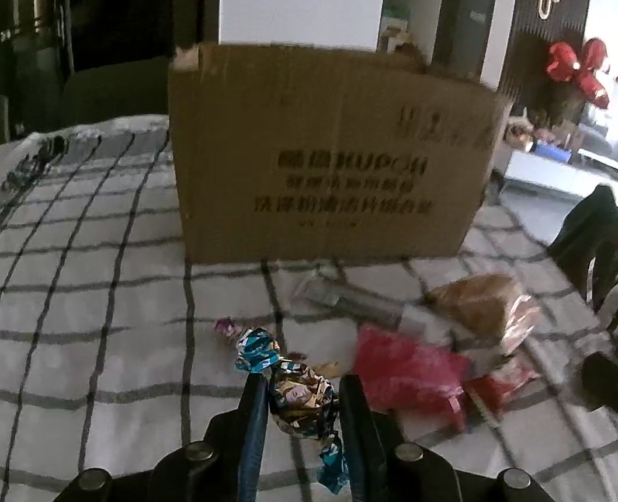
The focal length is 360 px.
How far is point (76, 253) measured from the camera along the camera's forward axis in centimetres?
27.1

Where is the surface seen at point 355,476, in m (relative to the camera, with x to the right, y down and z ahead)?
(0.012, 0.055, 0.075)

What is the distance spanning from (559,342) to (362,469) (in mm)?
246

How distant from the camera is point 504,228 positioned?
1.170 feet

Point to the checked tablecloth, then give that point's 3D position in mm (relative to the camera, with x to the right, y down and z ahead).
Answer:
[62, 340], at (-168, 56, 197)

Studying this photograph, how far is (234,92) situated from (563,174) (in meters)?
2.565

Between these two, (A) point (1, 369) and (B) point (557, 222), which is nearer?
(A) point (1, 369)

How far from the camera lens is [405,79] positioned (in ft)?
0.644

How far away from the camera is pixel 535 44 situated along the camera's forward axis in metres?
1.784

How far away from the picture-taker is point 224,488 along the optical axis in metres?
0.062

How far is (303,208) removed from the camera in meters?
0.248

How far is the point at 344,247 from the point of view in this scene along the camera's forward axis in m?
0.276

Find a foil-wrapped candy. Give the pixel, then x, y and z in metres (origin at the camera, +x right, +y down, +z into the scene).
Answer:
(301, 400), at (-0.003, 0.050, 0.114)

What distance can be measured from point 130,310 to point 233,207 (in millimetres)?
102

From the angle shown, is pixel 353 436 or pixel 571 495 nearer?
pixel 353 436

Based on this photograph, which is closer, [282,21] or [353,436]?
[353,436]

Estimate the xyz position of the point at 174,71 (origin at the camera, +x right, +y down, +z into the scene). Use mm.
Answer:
(-75, -104, 176)

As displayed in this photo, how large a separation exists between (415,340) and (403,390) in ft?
0.169

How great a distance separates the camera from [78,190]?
14.34 inches

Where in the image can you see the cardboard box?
[337,154]
